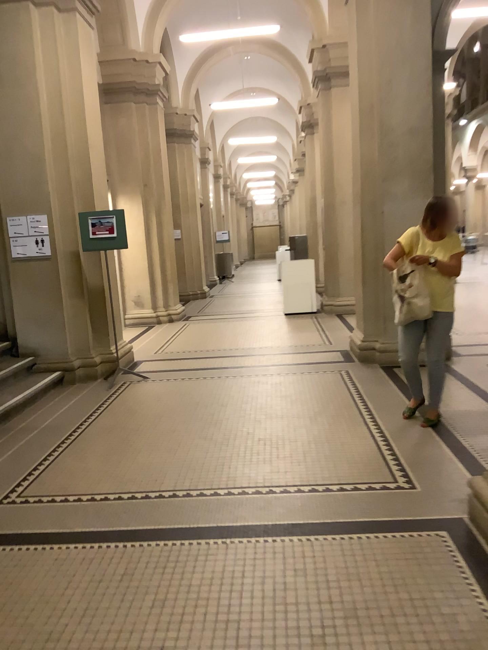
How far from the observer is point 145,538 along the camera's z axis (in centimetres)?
265

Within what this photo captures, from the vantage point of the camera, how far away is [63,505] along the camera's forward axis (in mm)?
3064

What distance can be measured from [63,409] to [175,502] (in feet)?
7.48

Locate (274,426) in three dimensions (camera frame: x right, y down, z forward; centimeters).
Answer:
(22, 78, 410)

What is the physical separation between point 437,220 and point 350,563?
248 cm

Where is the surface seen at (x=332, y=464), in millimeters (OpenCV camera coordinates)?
(545, 879, 3371)

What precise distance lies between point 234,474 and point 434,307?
6.02 feet

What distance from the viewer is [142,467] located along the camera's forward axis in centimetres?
351

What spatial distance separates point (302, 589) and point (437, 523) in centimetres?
81

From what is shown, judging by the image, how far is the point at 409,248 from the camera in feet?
12.7

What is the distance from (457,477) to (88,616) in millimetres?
2081

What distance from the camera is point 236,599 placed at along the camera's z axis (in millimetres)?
2166

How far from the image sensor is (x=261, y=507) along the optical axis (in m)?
2.88

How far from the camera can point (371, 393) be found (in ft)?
15.6

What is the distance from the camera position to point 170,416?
4469 millimetres

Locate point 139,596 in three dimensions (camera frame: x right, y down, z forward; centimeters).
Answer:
(-43, 112, 222)

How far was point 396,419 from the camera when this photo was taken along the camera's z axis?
162 inches

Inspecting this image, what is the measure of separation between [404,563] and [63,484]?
2056mm
